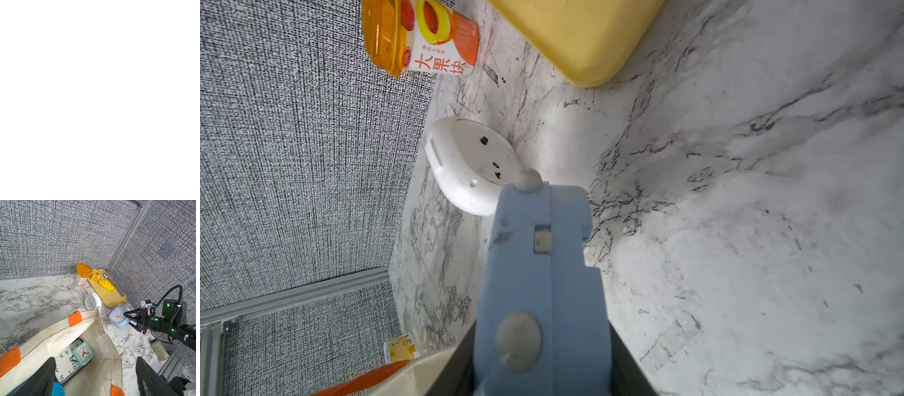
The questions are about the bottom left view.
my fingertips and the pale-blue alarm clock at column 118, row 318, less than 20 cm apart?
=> nope
